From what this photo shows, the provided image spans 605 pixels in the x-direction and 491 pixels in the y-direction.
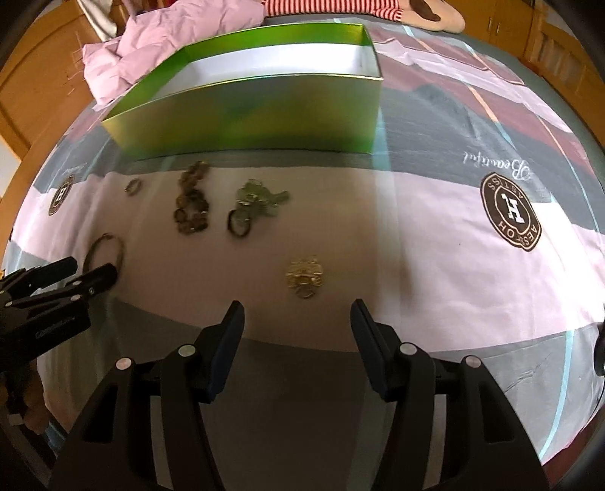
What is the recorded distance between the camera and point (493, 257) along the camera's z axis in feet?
0.428

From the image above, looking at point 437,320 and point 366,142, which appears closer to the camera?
point 437,320

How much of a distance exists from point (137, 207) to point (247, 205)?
124mm

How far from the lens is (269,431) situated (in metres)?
0.103

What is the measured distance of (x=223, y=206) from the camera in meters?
0.170

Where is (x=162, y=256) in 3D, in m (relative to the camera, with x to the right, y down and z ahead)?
(-0.105, 0.008, 0.158)

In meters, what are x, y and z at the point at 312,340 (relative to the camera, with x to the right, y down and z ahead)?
(0.008, 0.054, 0.125)

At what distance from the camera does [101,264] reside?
6.35 inches

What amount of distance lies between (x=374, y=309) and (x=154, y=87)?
35.8 cm

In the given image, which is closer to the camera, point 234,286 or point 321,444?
point 321,444

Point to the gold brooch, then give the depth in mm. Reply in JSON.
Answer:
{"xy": [304, 280], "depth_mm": 130}

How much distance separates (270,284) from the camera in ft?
0.463

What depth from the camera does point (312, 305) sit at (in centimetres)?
13.4

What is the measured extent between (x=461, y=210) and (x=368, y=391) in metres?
0.146

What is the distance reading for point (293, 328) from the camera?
0.129 m

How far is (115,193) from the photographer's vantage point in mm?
197

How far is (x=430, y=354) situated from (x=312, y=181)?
14.6 centimetres

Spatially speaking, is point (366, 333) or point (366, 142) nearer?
point (366, 333)
